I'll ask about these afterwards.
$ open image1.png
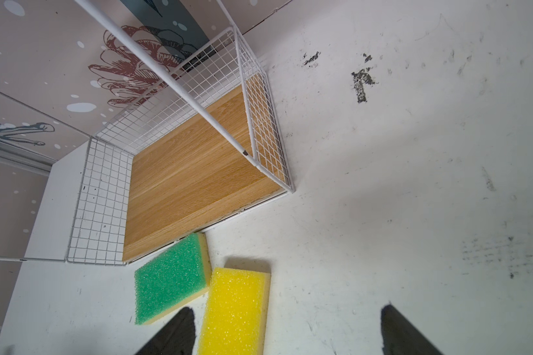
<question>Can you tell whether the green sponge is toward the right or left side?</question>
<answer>left</answer>
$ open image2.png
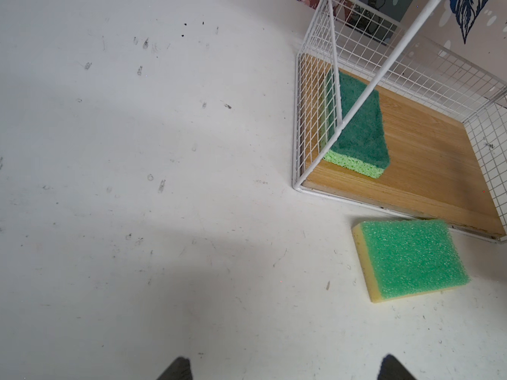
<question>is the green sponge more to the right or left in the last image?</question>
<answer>right</answer>
